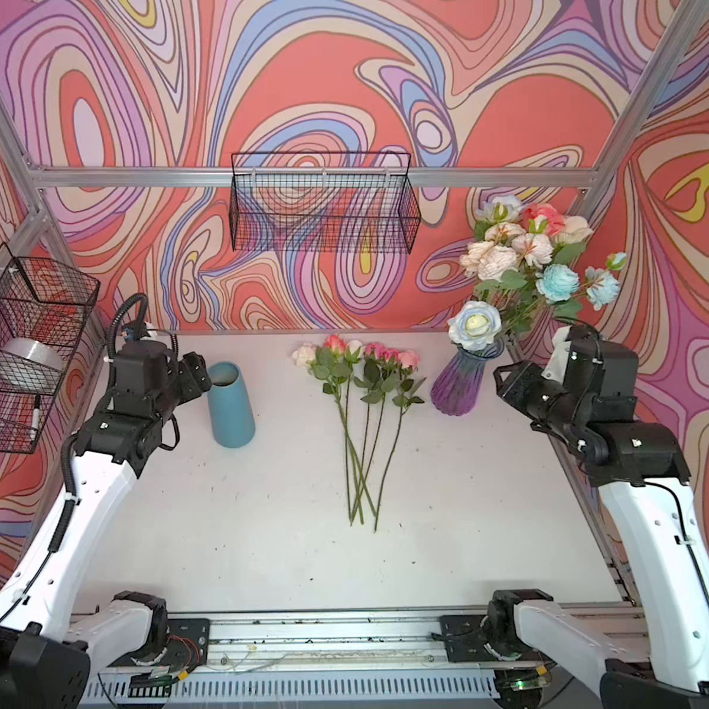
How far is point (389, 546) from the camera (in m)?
0.87
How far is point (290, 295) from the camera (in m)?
1.20
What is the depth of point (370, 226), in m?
1.05
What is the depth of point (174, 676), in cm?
71.4
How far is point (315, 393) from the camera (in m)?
1.11
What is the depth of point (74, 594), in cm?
43.3
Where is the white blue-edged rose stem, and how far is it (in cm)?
(477, 324), 72.2 cm
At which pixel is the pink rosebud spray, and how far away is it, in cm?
(542, 217), 77.3 cm
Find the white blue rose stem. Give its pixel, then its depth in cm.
(504, 209), 82.5 cm
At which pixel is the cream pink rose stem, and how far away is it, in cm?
(575, 229), 82.7 cm
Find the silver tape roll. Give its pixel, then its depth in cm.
(27, 361), 70.4 cm
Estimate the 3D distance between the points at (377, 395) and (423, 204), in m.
0.46
